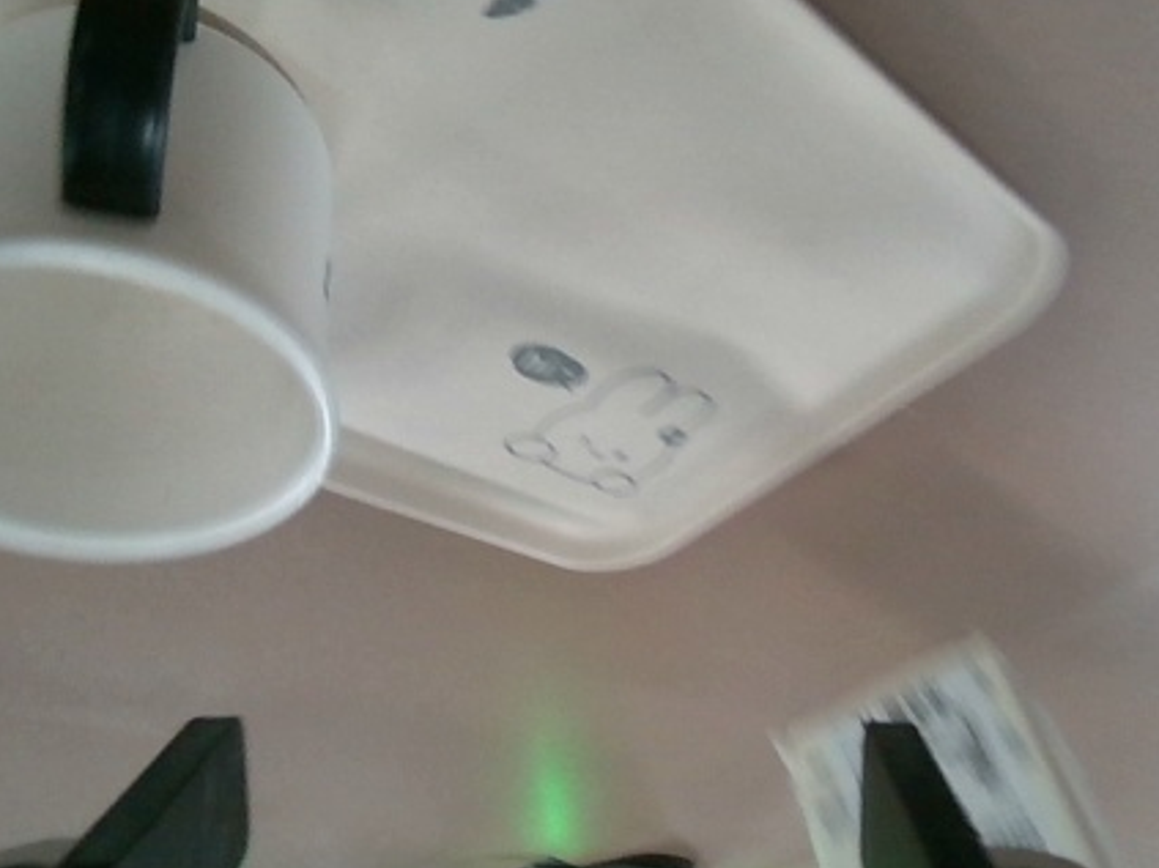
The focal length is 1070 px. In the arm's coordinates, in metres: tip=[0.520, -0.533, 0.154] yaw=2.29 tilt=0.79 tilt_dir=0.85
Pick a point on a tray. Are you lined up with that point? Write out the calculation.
Tray: at (656, 242)
Going straight down, the gripper lands at: (485, 144)
Offset right in the picture ~ 0.044 m
Offset up in the picture ~ -0.040 m
Picture right, in the arm's axes = (cos(yaw), sin(yaw)) = (cos(2.29), sin(2.29)) = (-0.659, 0.752)
Picture up, in the arm's axes = (-sin(yaw), cos(yaw)) = (-0.752, -0.659)
Move = offset right * picture right + offset up * picture up = 0.044 * (-0.659, 0.752) + (-0.040) * (-0.752, -0.659) = (0.001, 0.059) m
Goal = tip + move = (0.520, -0.533) + (0.001, 0.059) = (0.521, -0.474) m
Distance to move = sqrt(0.001**2 + 0.059**2) = 0.059 m
Lined up (within 0.02 m)? 0.059 >= 0.02, so no
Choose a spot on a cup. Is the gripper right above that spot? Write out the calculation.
Cup: at (67, 365)
Going straight down, the gripper lands at: (485, 144)
Offset right in the picture ~ -0.100 m
Offset up in the picture ~ -0.013 m
Picture right, in the arm's axes = (cos(yaw), sin(yaw)) = (cos(2.29), sin(2.29)) = (-0.659, 0.752)
Picture up, in the arm's axes = (-sin(yaw), cos(yaw)) = (-0.752, -0.659)
Move = offset right * picture right + offset up * picture up = -0.100 * (-0.659, 0.752) + (-0.013) * (-0.752, -0.659) = (0.076, -0.067) m
Goal = tip + move = (0.520, -0.533) + (0.076, -0.067) = (0.596, -0.600) m
Distance to move = sqrt(0.076**2 + (-0.067)**2) = 0.101 m
Lined up (within 0.02 m)? 0.101 >= 0.02, so no
